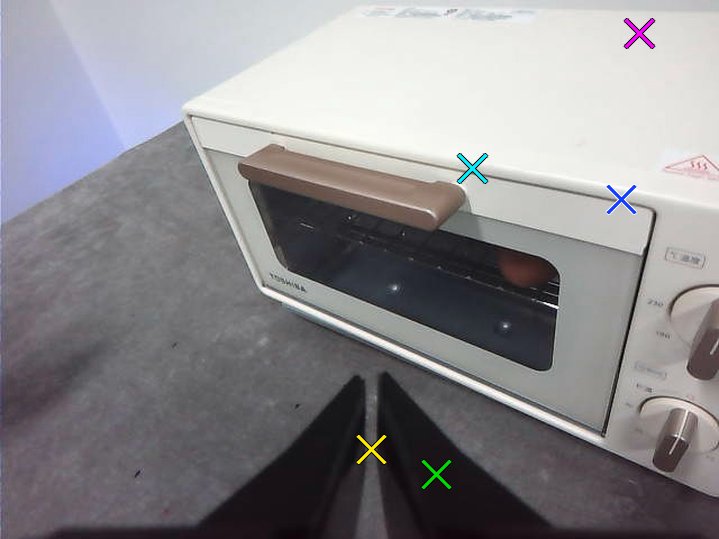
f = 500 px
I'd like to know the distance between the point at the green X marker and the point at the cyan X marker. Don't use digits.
Seventeen centimetres.
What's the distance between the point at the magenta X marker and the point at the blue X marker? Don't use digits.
Seventeen centimetres.
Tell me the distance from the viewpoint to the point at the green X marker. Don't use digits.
Eight centimetres.
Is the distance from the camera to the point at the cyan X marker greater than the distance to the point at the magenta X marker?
No.
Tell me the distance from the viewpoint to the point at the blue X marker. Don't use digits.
Nineteen centimetres.
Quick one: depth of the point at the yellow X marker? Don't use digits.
Thirty-five centimetres.
